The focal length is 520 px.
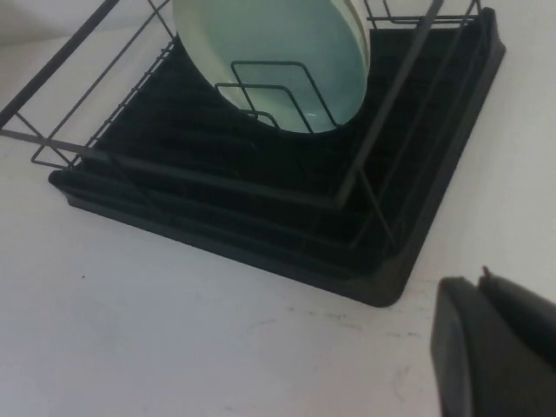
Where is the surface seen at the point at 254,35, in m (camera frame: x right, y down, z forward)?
(-0.014, -0.159, 0.467)

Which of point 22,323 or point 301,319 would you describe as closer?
point 301,319

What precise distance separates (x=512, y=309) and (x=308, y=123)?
0.418 m

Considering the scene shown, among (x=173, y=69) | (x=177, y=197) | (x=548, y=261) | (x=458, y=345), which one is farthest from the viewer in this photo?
(x=173, y=69)

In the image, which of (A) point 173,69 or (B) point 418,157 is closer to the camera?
(B) point 418,157

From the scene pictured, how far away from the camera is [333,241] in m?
0.422

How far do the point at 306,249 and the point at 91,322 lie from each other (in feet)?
0.777

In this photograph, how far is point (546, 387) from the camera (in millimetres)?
65

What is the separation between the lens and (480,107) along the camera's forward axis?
1.610ft

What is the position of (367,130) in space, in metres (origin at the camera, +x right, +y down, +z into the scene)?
(0.088, -0.077, 0.484)

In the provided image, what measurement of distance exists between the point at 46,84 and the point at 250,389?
664 mm

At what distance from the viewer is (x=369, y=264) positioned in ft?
1.292

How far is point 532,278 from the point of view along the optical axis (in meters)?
0.377

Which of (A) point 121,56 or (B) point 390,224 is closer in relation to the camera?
(B) point 390,224

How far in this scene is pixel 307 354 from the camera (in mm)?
408

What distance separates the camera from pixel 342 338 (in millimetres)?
405

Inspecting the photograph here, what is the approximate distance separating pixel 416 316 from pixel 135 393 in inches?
9.52

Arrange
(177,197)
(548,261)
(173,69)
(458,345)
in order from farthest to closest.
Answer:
(173,69) → (177,197) → (548,261) → (458,345)

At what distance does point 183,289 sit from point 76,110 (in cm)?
39.8

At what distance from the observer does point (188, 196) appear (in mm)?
520

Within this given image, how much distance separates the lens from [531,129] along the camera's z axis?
458 mm

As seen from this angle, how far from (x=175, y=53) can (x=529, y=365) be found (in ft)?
2.331

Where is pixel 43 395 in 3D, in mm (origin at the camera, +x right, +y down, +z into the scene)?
(-209, 167, 486)
